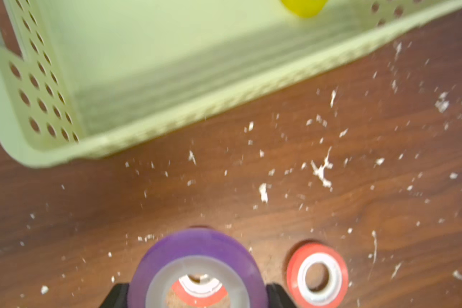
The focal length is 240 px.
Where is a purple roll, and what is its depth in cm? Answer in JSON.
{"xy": [197, 251], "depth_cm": 8.0}
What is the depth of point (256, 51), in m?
0.218
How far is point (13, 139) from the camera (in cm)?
11.3
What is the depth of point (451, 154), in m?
0.239
